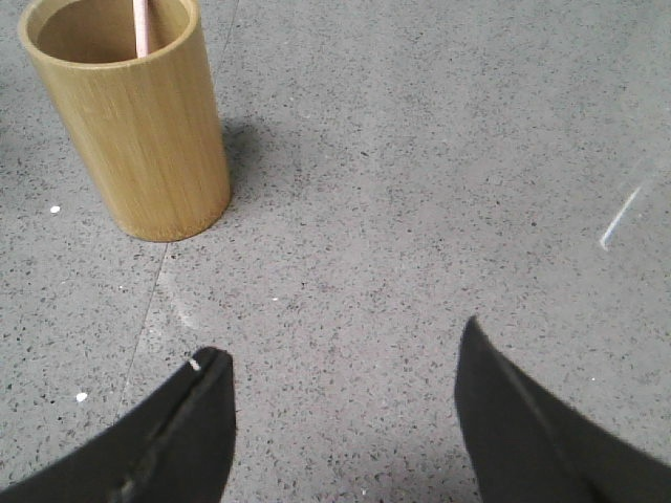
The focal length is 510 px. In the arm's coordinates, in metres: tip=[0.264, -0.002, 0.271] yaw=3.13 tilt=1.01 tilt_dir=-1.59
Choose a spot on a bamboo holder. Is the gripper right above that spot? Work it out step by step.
Bamboo holder: pixel (141, 119)
Where the gripper would land: below the picture
Gap right in the picture ~ -0.095 m
Gap up in the picture ~ 0.153 m
Picture right, in the arm's axes = (cos(yaw), sin(yaw)) = (cos(3.13), sin(3.13)) = (-1.000, 0.012)
Picture up, in the arm's axes = (-sin(yaw), cos(yaw)) = (-0.012, -1.000)
Move = gap right * picture right + gap up * picture up = -0.095 * (-1.000, 0.012) + 0.153 * (-0.012, -1.000) = (0.093, -0.154) m
Target = tip + move = (0.264, -0.002) + (0.093, -0.154) = (0.357, -0.156) m
Length of the move = sqrt(0.093**2 + (-0.154)**2) = 0.180 m
Lined up (within 0.02 m)? 0.180 >= 0.02, so no
